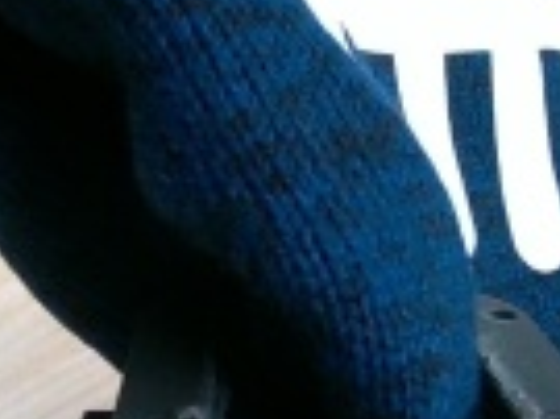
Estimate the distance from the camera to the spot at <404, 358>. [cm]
Its depth is about 7.9 centimetres.

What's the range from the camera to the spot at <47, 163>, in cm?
10.2 centimetres or so.

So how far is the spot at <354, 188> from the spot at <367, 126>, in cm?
Approximately 0.7 centimetres.

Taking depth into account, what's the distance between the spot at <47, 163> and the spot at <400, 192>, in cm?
Close to 4.1 centimetres.

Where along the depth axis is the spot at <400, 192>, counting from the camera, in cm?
Depth: 8.5 centimetres.

